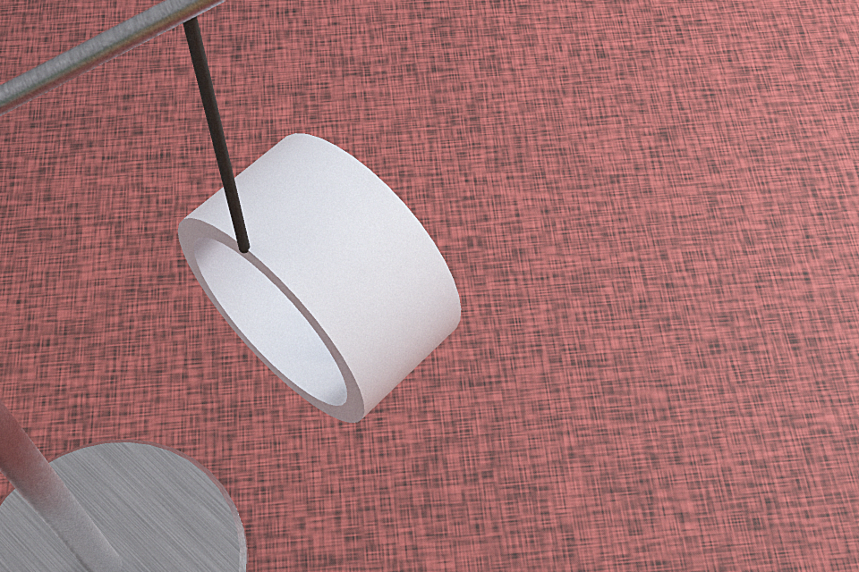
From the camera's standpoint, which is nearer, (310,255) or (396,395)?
(310,255)

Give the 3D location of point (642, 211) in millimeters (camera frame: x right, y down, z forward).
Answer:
(126, -44, 675)

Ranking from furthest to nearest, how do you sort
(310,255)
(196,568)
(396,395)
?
(396,395) > (196,568) > (310,255)

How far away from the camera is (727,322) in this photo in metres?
0.639

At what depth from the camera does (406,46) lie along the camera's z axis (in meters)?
0.737

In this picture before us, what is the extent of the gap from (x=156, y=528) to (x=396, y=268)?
0.858 ft

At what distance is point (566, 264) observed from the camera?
65.6cm

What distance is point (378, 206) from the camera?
36.8cm

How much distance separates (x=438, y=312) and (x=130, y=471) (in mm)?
260

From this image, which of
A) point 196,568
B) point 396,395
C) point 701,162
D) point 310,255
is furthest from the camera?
point 701,162

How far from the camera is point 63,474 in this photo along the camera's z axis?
1.885 feet

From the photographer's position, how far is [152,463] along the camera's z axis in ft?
1.896

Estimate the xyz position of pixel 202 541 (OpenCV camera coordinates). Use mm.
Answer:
(-111, 125, 558)

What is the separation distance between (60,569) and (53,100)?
11.98 inches

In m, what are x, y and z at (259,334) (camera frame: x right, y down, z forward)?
(-0.064, 0.018, 0.432)

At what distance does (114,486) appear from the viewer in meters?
0.571

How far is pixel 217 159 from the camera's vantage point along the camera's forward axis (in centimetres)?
31.4

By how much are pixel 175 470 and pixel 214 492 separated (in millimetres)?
24

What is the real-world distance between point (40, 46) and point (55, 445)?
27.9 cm

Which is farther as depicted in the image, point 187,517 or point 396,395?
point 396,395

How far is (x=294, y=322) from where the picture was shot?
0.437 m

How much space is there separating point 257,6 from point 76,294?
234 mm

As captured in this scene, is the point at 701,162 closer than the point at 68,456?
No
